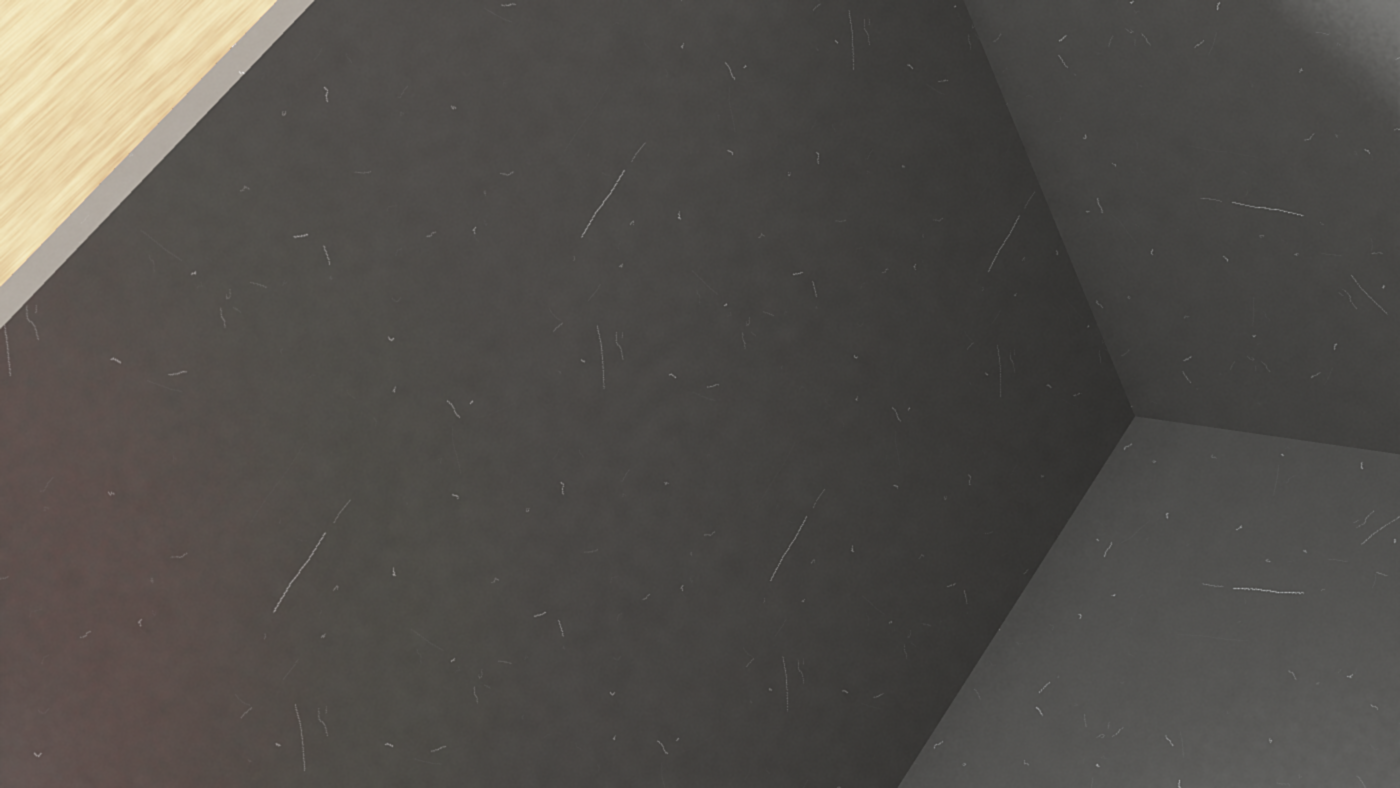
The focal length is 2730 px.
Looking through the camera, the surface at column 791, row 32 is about 49.2 cm away.
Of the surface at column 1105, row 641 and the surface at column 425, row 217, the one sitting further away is the surface at column 1105, row 641.
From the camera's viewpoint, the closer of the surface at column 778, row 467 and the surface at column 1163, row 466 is the surface at column 778, row 467.
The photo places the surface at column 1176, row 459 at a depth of 58.3 cm.
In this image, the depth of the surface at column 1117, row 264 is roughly 56.3 cm.
